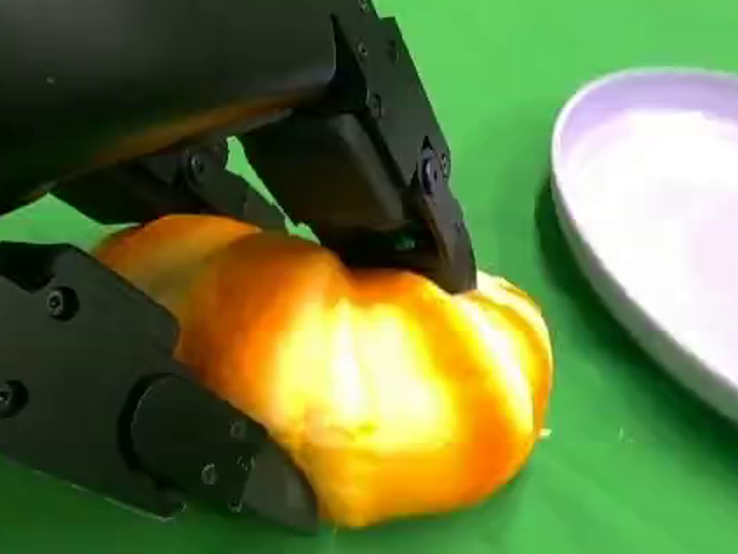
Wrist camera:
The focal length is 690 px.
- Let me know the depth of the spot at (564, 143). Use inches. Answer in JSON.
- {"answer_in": 9.3}
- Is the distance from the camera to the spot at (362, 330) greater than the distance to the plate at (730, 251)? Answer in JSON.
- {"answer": false}
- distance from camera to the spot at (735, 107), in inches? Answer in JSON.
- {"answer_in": 11.8}
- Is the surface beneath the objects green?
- Yes, it's green.
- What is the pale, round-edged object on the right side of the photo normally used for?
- Holding or serving food
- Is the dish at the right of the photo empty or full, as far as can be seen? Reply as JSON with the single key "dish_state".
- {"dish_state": "empty"}
